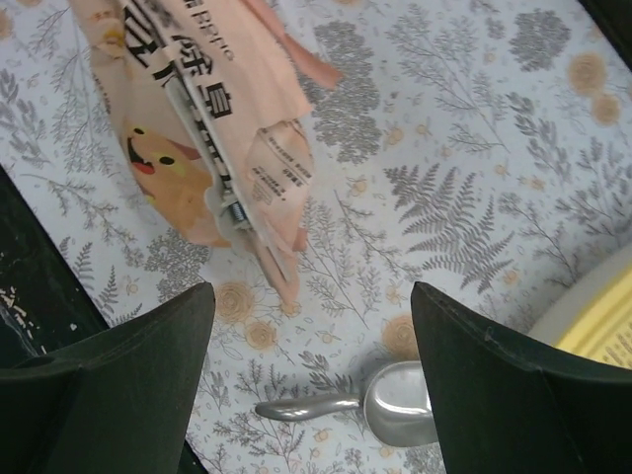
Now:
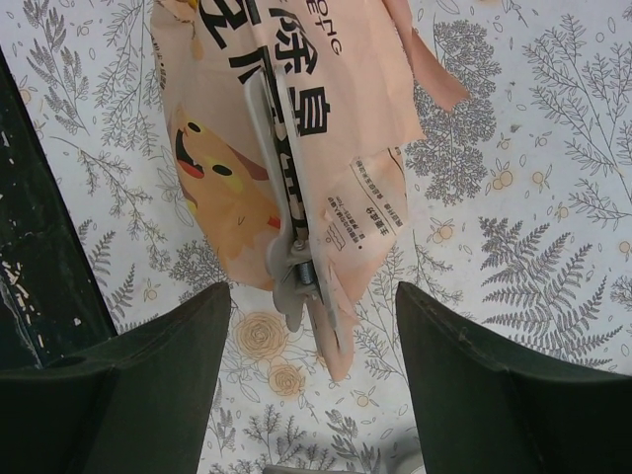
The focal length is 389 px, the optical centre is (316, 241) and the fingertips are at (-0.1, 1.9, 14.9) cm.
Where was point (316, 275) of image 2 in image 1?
[244, 211]
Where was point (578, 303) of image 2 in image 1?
[476, 221]
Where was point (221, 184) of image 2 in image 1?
[169, 173]
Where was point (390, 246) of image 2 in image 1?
[305, 194]
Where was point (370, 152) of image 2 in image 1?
[270, 124]
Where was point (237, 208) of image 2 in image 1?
[185, 190]
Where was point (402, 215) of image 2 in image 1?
[310, 170]
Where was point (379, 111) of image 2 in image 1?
[272, 95]
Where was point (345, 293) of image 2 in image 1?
[281, 237]
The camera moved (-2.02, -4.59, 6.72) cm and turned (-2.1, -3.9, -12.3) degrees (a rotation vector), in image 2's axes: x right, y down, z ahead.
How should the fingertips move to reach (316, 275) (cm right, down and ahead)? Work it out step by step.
Same point in image 1: (244, 211)
Lens distortion: small
With the camera's turn undone = (244, 211) rotated by (2.1, 3.9, 12.3) degrees = (280, 185)
Parallax in y = 185 − 275 = -90 px
Pixels from centre = 185 − 241 = -56 px
Depth = (focal length × move down − pixels from centre × move ahead) / parallax = (389 × (-4.59) − (-56) × 6.72) / (-90) = (-1785.51 − (-376.32)) / (-90) = -1409.19 / (-90) = 15.7 cm
Right of the camera = (x − centre x) × depth / focal length = (316 − 316) × 15.7 / 389 = 0.0 cm
Down from the camera = (y − centre y) × depth / focal length = (275 − 241) × 15.7 / 389 = 1.4 cm
From the fingertips = (right, down, depth) − fingertips = (0.0, 1.4, 15.7) − (-0.1, 1.9, 14.9) = (0.1, -0.5, 0.8) cm
Between the fingers? maybe
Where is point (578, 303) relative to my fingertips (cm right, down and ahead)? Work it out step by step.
Same point in image 1: (476, 221)
Lens distortion: small
With the camera's turn undone = (476, 221) rotated by (2.1, 3.9, 12.3) degrees = (510, 245)
Parallax in x = 510 − 578 = -68 px
Pixels from centre = 510 − 316 = 194 px
Depth = (focal length × move right − pixels from centre × move ahead) / parallax = (389 × (-2.02) − 194 × 6.72) / (-68) = (-785.78 − 1303.68) / (-68) = -2089.46 / (-68) = 30.7 cm
Right of the camera ≈ 20.9 cm
Down from the camera ≈ 5.0 cm
From the fingertips = (right, down, depth) − fingertips = (20.9, 5.0, 30.7) − (-0.1, 1.9, 14.9) = (21.0, 3.1, 15.8) cm
Between the fingers? no
